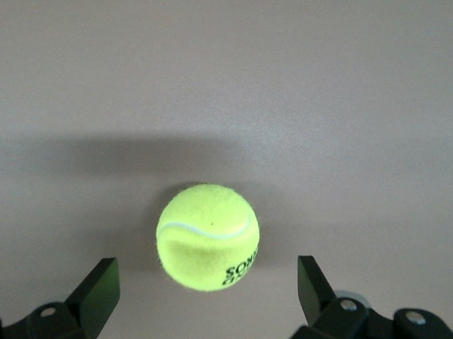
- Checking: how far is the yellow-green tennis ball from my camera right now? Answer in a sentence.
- The camera is 16 cm from the yellow-green tennis ball.
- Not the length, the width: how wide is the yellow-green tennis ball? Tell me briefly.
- Approximately 6 cm.
